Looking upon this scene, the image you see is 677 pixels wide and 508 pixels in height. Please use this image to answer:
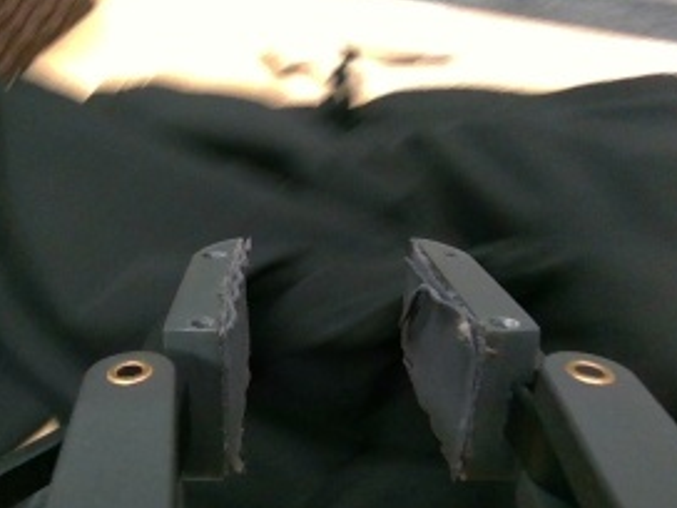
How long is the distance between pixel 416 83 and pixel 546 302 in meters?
0.19

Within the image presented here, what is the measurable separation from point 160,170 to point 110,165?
0.084ft

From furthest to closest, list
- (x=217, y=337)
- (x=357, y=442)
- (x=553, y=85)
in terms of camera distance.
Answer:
(x=553, y=85) → (x=357, y=442) → (x=217, y=337)

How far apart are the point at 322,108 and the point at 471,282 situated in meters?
0.24

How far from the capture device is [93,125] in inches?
9.71

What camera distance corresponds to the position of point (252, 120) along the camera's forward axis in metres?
0.24

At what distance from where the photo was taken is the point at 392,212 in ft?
0.70

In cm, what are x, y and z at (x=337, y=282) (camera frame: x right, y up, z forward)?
(-0.1, -1.0, 19.4)

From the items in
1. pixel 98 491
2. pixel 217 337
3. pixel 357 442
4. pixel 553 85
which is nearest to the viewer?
pixel 98 491

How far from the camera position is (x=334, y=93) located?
33.1cm

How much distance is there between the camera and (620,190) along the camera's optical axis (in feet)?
0.69

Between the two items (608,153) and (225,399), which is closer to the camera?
(225,399)

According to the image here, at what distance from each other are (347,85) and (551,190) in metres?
0.17

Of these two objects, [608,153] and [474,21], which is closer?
[608,153]

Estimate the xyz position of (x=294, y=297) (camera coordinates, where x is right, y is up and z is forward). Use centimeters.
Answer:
(-1.6, -1.5, 19.2)

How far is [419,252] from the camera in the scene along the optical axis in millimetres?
109

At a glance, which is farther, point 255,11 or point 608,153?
point 255,11

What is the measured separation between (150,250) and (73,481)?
178 millimetres

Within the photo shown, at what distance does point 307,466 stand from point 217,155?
0.14 metres

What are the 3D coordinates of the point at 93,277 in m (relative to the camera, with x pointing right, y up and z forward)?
(-0.103, -0.010, 0.217)

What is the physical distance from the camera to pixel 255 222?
21.5 cm

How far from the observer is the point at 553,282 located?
19.2 centimetres

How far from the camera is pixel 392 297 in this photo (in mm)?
187
